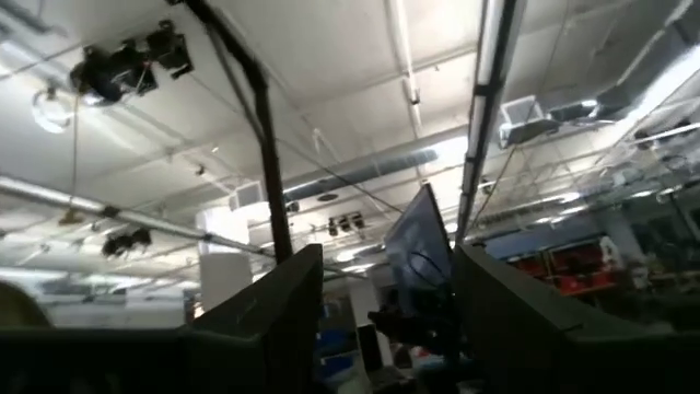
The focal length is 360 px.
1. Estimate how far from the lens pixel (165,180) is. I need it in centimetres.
284.1 centimetres
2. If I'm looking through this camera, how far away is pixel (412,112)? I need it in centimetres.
275.7 centimetres
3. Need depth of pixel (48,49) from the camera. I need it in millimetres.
1679 millimetres
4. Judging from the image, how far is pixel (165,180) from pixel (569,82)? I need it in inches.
129.6 inches
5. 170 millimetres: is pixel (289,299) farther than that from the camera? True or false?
False
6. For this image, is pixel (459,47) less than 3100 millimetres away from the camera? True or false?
True
